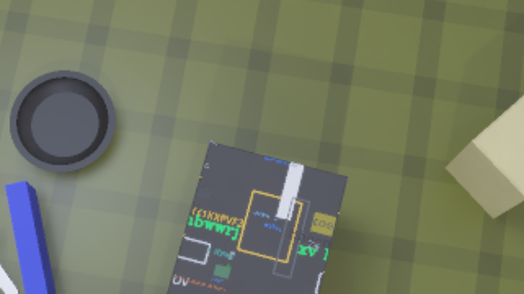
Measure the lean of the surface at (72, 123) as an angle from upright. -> 90°
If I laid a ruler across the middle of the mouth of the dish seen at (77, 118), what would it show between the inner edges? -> 5 cm
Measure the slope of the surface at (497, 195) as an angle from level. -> 90°
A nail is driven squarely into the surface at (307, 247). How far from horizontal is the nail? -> 90°
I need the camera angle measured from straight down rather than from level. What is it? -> 16°
